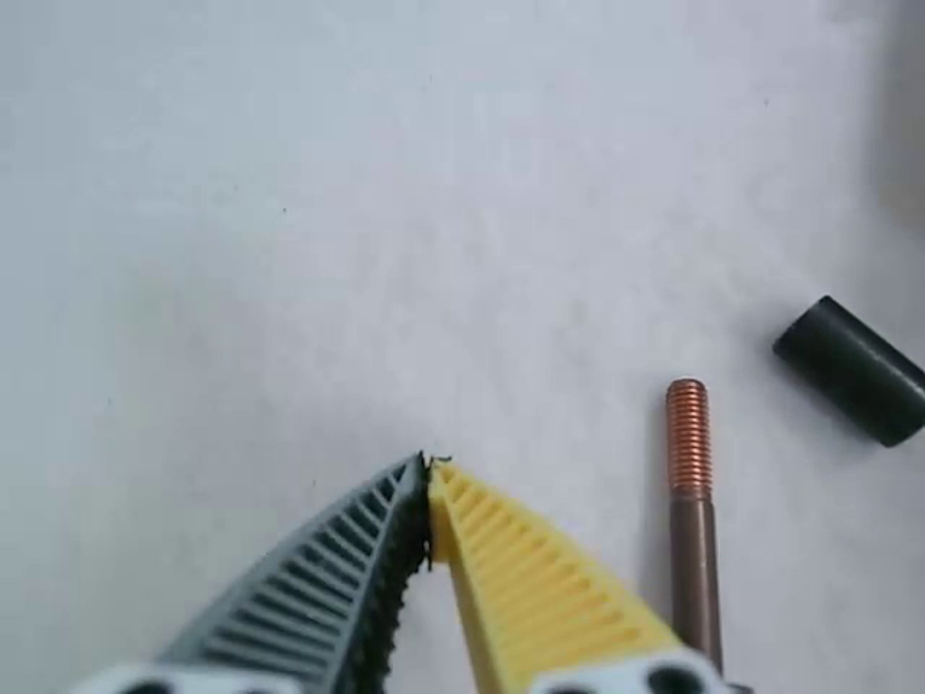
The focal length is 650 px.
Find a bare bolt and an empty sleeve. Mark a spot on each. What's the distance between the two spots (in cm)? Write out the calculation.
Bare bolt: at (693, 506), depth ≈ 16.4 cm
Empty sleeve: at (852, 369), depth ≈ 16.7 cm
Offset across the image ≈ 5.4 cm
Depth offset = 16.7 − 16.4 = 0.3 cm
Straight-line distance = √(offset across the image² + depth offset²) = √(5.4² + 0.3²) = 5.4 cm
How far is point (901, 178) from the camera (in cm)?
19.2
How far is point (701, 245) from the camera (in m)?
0.197
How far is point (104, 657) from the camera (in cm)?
18.3
